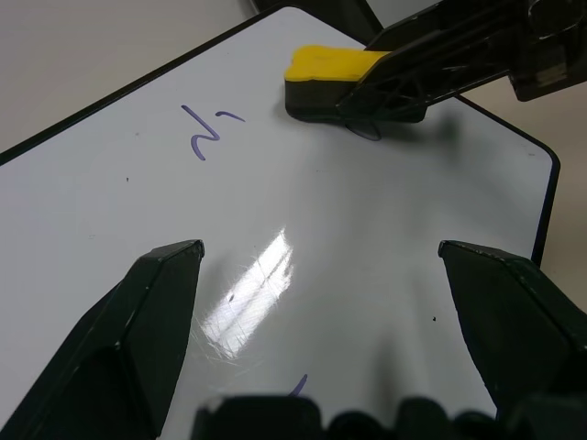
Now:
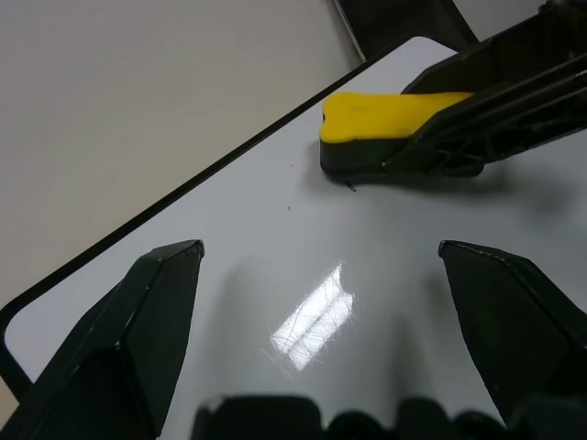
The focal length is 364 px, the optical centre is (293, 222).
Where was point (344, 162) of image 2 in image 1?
moved
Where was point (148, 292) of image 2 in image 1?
on the gripper
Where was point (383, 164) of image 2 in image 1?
moved
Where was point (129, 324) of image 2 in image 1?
on the gripper
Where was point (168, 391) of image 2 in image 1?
on the gripper
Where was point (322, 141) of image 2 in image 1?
moved
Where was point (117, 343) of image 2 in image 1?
on the gripper
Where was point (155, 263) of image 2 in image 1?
on the gripper
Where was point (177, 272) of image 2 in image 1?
on the gripper
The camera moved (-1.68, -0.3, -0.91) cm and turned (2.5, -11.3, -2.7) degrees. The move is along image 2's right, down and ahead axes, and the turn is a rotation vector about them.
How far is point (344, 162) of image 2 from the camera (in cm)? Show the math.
In image 1: it moved, so can't triangulate
Depth by eye ≈ 14.3 cm
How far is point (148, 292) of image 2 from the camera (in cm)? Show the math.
In image 1: it moves with the camera, so can't triangulate
Depth by eye ≈ 6.7 cm
